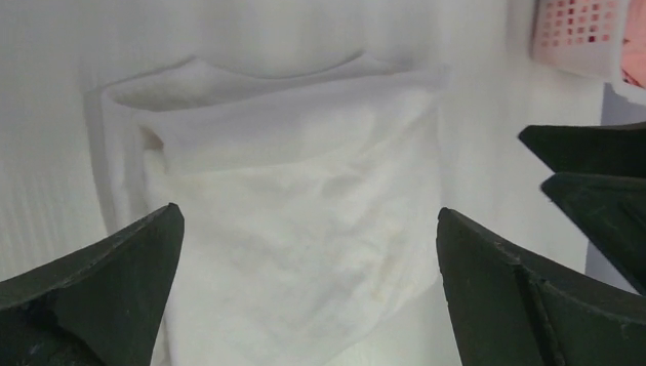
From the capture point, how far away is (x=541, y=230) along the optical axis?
617 millimetres

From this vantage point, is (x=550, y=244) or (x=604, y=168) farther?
(x=550, y=244)

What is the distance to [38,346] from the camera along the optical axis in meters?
0.069

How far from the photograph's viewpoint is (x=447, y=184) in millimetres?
457

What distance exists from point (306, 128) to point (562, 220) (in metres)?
0.496

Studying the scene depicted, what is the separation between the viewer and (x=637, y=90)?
1.519 feet

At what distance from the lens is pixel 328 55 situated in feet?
1.083

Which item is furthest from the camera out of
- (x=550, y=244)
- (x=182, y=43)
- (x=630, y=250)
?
(x=550, y=244)

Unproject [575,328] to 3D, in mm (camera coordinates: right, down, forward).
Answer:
(41, 23, 73)

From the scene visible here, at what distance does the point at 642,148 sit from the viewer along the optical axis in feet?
0.983

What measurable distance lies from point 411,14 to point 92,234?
300mm

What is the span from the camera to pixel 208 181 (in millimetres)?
289

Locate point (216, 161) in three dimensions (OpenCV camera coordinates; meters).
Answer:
(-0.070, -0.014, 0.290)

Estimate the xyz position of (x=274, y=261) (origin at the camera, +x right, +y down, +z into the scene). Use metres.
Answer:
(-0.037, 0.059, 0.334)

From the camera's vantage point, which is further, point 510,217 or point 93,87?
point 510,217

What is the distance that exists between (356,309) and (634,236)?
0.737ft

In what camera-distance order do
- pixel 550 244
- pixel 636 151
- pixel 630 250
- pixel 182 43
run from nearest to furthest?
pixel 630 250
pixel 182 43
pixel 636 151
pixel 550 244

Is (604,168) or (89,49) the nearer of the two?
(89,49)

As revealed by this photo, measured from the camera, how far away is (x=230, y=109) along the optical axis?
0.948ft

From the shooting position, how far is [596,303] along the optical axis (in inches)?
2.90

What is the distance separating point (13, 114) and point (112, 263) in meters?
0.172

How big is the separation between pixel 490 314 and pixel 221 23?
0.777 feet

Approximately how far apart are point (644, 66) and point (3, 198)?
670mm
